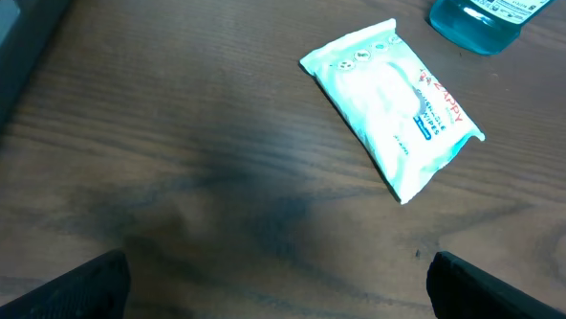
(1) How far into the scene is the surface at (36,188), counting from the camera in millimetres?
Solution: 167 mm
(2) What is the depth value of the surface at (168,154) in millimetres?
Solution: 192 mm
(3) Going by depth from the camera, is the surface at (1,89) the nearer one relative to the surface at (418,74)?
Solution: Yes
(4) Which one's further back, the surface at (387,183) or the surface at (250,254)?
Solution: The surface at (387,183)
